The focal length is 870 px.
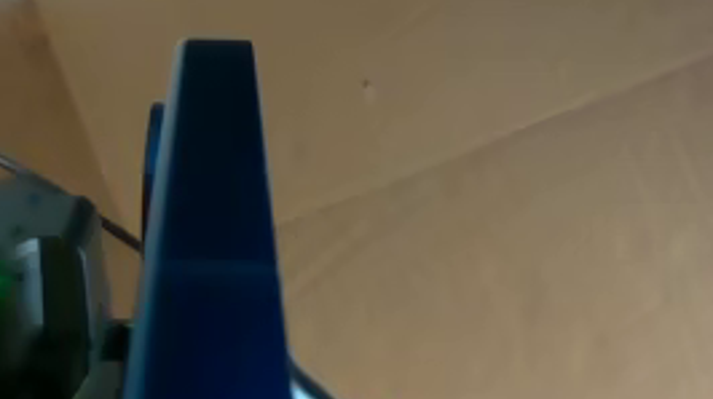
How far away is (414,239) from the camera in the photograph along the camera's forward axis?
1076 mm

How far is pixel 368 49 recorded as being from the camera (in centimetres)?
104.8

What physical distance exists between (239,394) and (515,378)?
1.055 m

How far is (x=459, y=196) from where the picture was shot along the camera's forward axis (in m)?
1.062

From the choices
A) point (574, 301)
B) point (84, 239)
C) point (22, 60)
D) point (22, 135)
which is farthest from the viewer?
point (574, 301)

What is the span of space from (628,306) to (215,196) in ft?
3.384

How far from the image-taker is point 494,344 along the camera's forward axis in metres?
1.082

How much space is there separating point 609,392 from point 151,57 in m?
0.665

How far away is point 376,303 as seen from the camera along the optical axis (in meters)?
1.093

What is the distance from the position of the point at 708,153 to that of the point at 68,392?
2.744ft

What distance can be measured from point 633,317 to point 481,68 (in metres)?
0.323

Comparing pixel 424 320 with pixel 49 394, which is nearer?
pixel 49 394

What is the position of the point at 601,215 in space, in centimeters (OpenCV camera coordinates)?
(26.6, 1.4, 104.6)

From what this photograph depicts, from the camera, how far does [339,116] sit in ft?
3.491

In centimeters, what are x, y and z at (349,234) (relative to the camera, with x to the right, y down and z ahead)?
(-1.3, 4.0, 108.5)

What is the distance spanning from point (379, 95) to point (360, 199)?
0.128 meters

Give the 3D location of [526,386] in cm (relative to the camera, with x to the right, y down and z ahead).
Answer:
(18.7, 21.2, 108.4)

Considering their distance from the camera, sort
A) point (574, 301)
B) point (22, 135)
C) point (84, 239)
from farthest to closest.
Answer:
point (574, 301) → point (22, 135) → point (84, 239)

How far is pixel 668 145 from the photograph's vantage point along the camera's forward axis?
102.6 centimetres

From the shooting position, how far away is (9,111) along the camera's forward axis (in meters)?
0.915

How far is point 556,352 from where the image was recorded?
107.5 cm

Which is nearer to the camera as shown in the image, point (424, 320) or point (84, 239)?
point (84, 239)

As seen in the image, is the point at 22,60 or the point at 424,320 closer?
the point at 22,60
